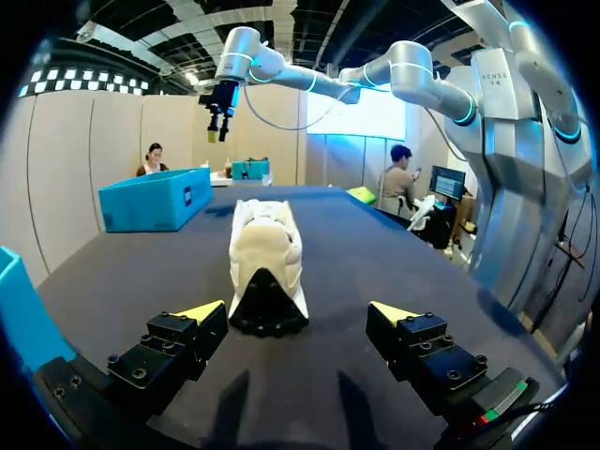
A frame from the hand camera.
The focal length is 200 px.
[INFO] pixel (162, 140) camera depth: 1966 mm
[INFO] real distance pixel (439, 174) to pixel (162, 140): 3673 mm
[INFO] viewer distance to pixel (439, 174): 2059 mm
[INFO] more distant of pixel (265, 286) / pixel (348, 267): pixel (348, 267)
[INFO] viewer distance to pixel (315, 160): 2294 mm
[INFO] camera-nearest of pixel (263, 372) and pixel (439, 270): pixel (263, 372)
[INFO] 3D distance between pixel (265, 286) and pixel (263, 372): 87 mm
